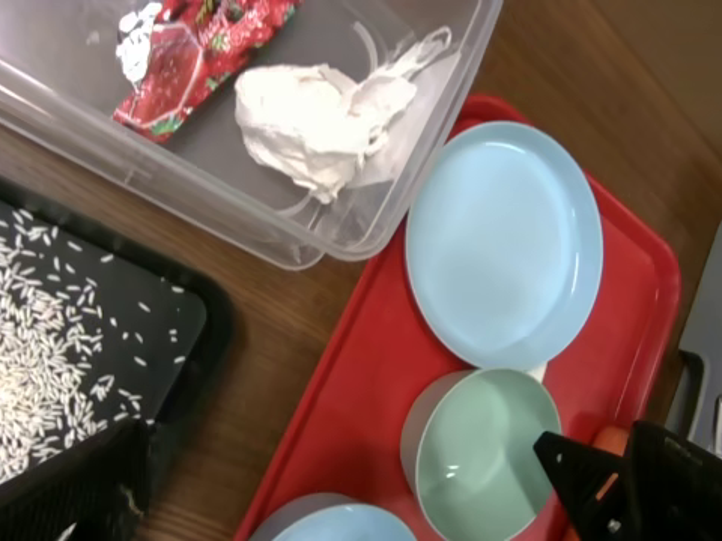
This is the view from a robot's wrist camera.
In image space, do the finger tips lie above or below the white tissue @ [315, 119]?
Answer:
below
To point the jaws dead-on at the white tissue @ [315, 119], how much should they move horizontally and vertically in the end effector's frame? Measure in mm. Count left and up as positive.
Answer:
40, 31
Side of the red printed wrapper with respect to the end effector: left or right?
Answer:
left
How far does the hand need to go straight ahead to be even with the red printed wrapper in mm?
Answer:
232
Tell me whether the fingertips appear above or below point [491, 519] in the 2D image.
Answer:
above
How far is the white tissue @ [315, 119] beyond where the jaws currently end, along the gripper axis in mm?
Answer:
198
